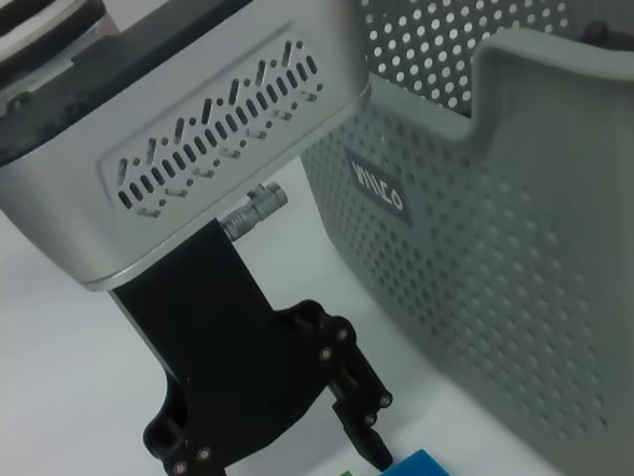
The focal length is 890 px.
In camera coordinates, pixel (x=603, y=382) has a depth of 279 mm.
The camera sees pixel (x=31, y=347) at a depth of 538 mm.
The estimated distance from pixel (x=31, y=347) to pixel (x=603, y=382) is 369 mm.
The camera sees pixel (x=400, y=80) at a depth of 544 mm.
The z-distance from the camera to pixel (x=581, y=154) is 230 mm.
